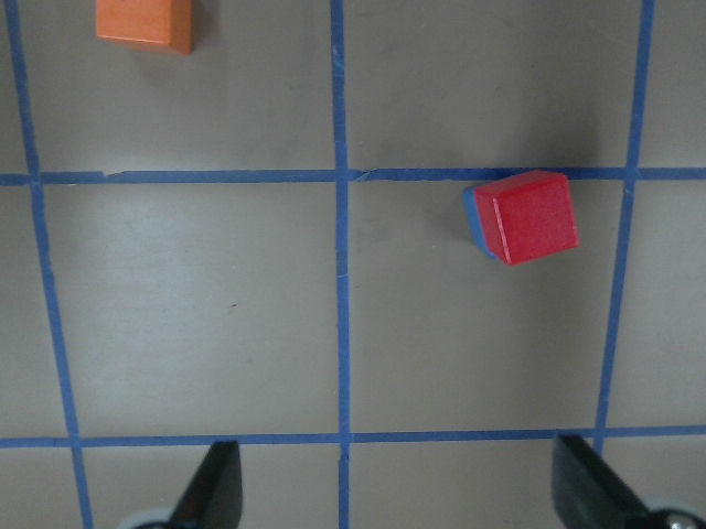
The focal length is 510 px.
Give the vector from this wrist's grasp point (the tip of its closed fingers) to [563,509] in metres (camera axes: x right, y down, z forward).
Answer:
(0.044, 0.009, -0.022)

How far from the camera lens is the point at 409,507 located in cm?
49.5

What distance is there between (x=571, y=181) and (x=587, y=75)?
0.08 metres

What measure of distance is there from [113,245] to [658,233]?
1.501 feet

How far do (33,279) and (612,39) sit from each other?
19.94 inches

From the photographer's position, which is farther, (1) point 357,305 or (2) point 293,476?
(2) point 293,476

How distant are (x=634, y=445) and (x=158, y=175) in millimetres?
493

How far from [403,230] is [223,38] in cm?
20.4

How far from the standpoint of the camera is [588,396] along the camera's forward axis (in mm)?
470

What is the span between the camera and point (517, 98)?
40.5 cm

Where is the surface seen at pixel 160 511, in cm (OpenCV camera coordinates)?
(-18.6, 23.6, 48.8)

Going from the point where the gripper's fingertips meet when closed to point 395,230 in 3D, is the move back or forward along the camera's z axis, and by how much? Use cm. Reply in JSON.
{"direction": "forward", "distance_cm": 26.8}

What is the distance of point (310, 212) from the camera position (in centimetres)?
42.2

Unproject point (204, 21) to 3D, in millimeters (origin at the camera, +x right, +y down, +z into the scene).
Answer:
(-113, -183, 385)

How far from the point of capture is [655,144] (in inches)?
16.38

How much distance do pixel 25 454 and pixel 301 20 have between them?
453 mm

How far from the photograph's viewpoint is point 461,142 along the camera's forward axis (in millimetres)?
412

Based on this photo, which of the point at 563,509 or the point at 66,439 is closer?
the point at 563,509

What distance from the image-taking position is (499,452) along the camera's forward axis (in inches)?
18.98

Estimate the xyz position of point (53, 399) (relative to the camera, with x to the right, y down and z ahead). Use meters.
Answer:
(-0.270, 0.121, 0.457)

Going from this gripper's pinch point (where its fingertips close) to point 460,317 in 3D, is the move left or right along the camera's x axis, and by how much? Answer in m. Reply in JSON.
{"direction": "right", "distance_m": 0.080}

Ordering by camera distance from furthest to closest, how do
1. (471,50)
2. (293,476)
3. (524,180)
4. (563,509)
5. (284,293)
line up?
(293,476) → (284,293) → (471,50) → (524,180) → (563,509)

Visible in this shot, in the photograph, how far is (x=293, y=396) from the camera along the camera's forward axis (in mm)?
462

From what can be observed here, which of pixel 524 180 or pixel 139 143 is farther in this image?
pixel 139 143

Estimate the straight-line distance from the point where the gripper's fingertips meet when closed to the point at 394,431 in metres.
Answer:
0.33

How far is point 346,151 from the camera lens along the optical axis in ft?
1.35

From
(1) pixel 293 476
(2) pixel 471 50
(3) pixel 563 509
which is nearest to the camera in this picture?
(3) pixel 563 509
